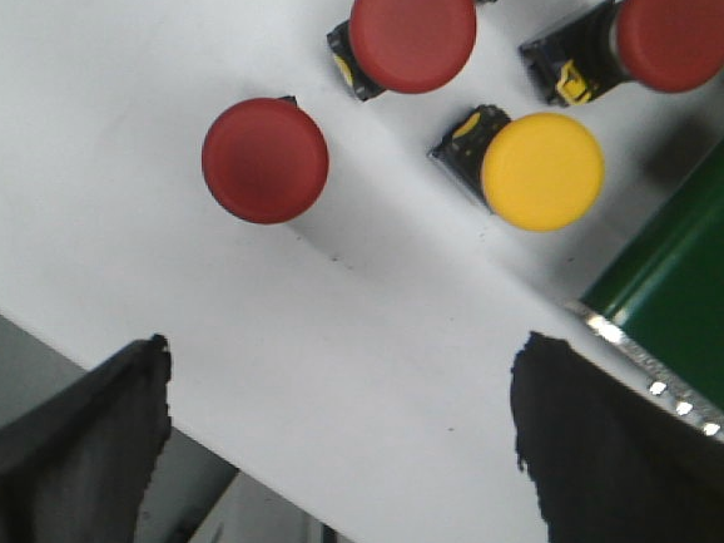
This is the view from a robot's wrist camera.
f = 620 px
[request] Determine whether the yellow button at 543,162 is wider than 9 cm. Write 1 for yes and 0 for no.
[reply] 0
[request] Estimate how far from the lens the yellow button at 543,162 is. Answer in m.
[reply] 0.194 m
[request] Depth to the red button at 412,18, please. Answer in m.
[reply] 0.182 m
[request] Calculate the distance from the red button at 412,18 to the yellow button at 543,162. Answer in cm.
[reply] 6.0 cm
